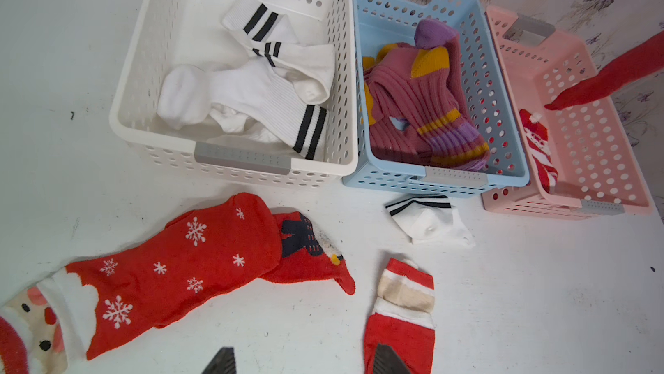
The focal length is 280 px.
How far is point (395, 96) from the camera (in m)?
0.357
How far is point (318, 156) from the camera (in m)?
0.320
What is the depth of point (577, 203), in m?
0.332
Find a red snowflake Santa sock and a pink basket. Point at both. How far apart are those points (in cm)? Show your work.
Red snowflake Santa sock: pixel (110, 297), depth ≈ 23.6 cm
Pink basket: pixel (600, 184), depth ≈ 42.4 cm
Gap in the image plane ≈ 62.8 cm
Depth gap = 42.4 − 23.6 = 18.8 cm
Straight-line distance = √(gap in the image plane² + depth gap²) = √(62.8² + 18.8²) = 65.6 cm
